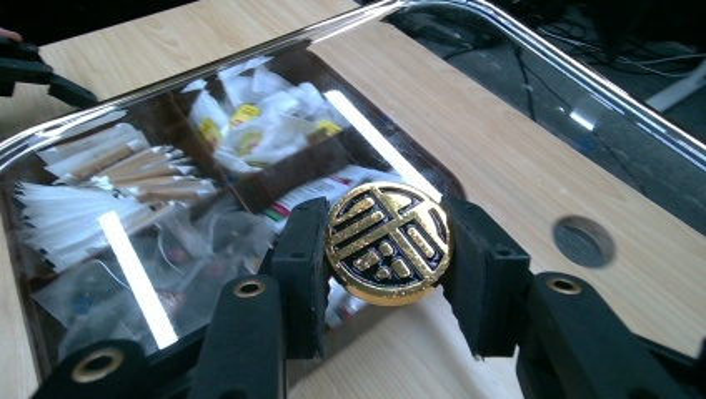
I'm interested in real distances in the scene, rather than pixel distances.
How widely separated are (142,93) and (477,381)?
0.334 metres

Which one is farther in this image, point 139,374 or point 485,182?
point 485,182

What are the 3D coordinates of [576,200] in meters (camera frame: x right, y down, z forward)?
(0.200, 0.001, 0.320)

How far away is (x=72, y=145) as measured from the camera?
0.274m

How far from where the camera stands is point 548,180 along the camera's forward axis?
1.089 feet

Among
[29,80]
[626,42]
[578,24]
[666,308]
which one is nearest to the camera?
[666,308]

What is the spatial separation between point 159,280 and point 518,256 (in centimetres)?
21.1

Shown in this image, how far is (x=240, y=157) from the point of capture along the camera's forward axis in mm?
280

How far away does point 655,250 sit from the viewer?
0.961 feet

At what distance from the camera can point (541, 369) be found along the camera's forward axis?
6.4cm

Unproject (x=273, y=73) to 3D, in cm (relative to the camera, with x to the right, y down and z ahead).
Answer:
(-7.6, -12.1, 34.9)

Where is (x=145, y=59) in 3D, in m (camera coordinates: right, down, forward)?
(-0.243, -0.165, 0.423)

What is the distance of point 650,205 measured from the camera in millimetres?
319

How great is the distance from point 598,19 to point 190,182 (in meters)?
1.850

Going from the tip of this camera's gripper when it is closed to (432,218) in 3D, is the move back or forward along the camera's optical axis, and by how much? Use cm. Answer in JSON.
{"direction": "back", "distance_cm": 1.8}

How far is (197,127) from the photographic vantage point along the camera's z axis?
304 mm

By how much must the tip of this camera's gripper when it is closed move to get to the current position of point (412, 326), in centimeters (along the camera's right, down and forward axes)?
(3.3, 8.2, 13.9)

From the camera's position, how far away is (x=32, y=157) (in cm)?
26.5

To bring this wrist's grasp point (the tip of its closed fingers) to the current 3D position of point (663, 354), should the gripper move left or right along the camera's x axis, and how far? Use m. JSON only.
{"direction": "right", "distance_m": 0.042}

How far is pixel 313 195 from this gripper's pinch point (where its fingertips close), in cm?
16.4

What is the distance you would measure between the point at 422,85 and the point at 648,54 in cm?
176.4

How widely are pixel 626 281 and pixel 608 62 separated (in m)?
1.677

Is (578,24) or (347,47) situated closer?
(347,47)

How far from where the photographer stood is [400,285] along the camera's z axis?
86 millimetres

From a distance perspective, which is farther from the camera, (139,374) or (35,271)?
(35,271)

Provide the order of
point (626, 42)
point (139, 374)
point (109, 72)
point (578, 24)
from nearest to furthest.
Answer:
1. point (139, 374)
2. point (109, 72)
3. point (626, 42)
4. point (578, 24)

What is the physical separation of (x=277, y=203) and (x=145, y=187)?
0.298 feet
